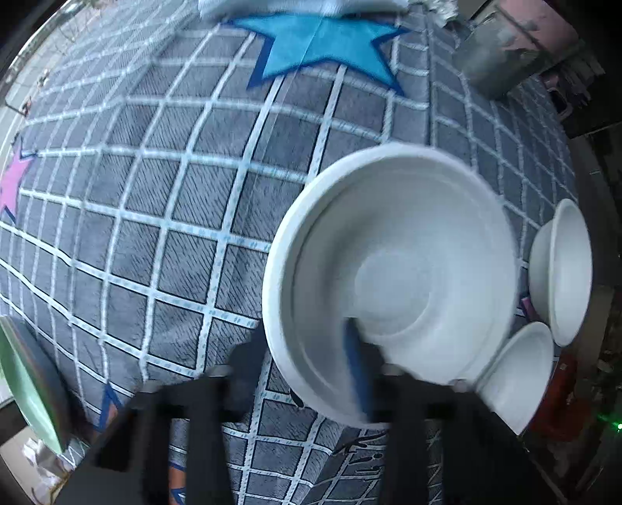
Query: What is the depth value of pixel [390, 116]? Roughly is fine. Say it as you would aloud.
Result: one hundred twelve millimetres
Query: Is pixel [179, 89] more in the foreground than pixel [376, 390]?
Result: no
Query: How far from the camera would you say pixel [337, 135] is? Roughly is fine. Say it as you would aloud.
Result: one hundred ten millimetres
